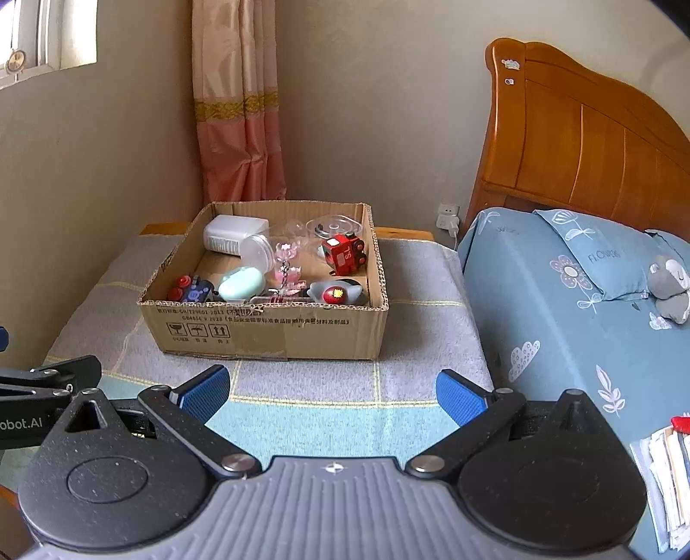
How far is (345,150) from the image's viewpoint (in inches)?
42.31

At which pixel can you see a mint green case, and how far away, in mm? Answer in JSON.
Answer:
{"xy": [240, 283], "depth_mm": 370}

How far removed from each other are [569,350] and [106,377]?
752 mm

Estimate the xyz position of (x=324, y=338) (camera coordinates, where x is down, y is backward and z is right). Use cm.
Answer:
(4.3, -31.5, -0.8)

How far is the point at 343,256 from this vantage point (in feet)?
1.336

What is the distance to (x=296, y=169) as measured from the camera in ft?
3.701

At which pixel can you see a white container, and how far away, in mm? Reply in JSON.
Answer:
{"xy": [233, 235], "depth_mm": 433}

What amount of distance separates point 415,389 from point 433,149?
1005 mm

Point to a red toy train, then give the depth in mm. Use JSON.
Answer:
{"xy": [345, 253], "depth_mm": 407}

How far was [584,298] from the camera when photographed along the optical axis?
614 millimetres

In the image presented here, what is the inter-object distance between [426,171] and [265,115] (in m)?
0.626

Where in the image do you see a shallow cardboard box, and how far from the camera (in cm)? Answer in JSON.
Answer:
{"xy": [268, 330], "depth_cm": 30.6}

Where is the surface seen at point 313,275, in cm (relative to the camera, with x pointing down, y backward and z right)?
(-2.6, -42.7, -2.6)

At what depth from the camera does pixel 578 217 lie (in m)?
0.787

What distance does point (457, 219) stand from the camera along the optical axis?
1181 millimetres

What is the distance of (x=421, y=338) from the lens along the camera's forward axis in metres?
0.372

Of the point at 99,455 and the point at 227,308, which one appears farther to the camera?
the point at 227,308

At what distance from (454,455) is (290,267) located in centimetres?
34.3

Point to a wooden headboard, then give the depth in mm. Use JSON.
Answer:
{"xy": [582, 142], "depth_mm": 781}

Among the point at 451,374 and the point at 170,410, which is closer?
the point at 170,410

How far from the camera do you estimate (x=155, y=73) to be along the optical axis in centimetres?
52.8

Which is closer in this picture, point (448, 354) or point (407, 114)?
point (448, 354)
